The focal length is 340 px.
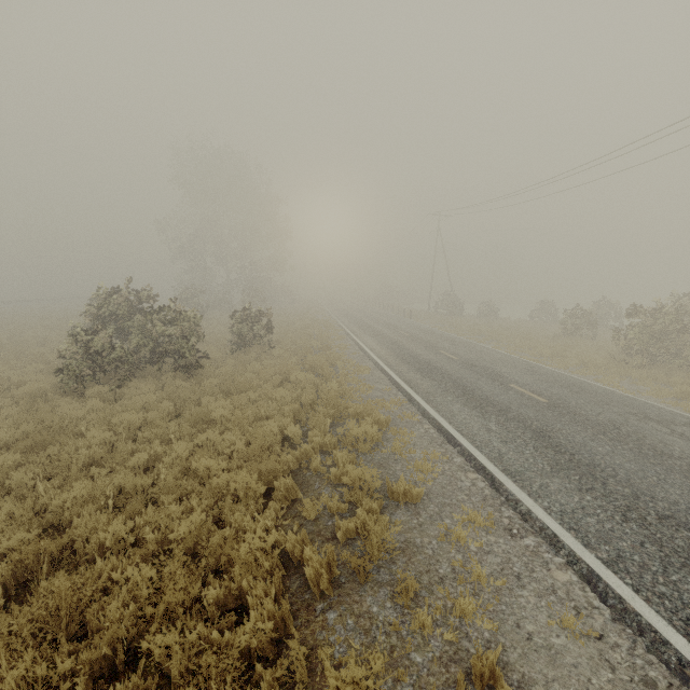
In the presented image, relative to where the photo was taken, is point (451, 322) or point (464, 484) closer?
point (464, 484)

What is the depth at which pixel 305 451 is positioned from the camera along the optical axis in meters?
7.37

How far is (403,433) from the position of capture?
848 centimetres

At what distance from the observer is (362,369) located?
14.2 m

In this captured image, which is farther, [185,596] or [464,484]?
[464,484]

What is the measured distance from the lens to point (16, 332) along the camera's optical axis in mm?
20766

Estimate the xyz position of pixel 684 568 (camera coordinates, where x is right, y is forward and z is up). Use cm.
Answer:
(428, 436, -282)

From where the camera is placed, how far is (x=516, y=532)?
5219 millimetres

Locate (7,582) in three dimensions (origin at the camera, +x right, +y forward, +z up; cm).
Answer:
(-414, 422, -291)

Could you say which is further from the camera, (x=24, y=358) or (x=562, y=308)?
(x=562, y=308)

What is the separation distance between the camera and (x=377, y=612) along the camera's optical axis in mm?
3939

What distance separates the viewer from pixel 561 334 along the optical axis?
2441cm

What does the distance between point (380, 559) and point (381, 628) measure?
1013 millimetres

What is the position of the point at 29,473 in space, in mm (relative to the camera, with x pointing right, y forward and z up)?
(-5727, 6266, -2340)

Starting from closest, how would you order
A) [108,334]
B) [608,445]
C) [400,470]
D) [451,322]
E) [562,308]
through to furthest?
[400,470] < [608,445] < [108,334] < [451,322] < [562,308]

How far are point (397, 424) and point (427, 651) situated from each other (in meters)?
5.79

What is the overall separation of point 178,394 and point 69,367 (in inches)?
136

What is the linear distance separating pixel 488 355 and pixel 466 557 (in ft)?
45.5

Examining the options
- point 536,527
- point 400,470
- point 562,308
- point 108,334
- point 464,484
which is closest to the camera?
point 536,527

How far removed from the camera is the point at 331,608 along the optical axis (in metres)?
4.02

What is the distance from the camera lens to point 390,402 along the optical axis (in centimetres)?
1070
